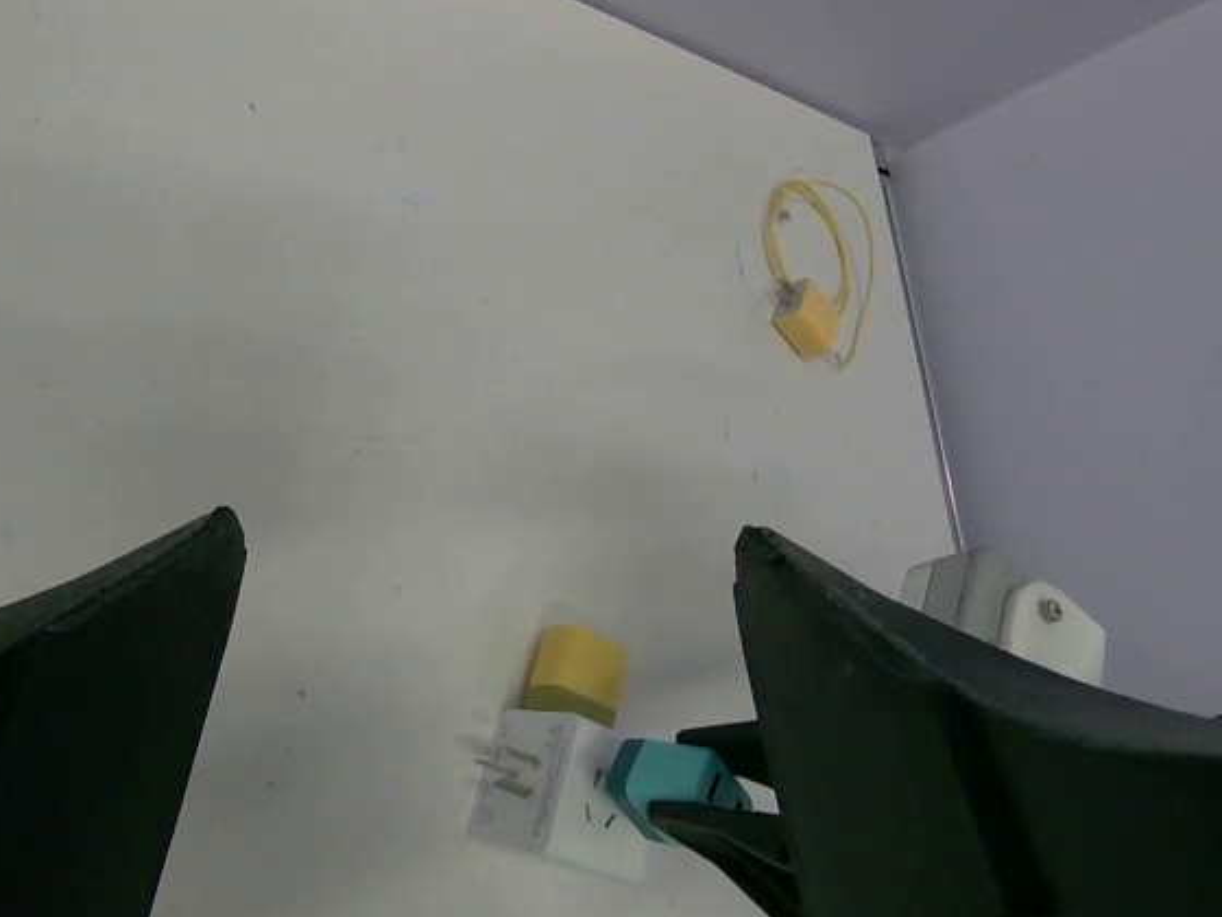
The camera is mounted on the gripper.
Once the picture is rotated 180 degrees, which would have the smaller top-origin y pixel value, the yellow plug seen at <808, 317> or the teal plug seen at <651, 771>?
The teal plug

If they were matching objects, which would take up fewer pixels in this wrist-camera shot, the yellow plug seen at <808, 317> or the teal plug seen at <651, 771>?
The yellow plug

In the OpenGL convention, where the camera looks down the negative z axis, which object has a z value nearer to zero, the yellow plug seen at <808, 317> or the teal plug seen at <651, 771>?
The teal plug

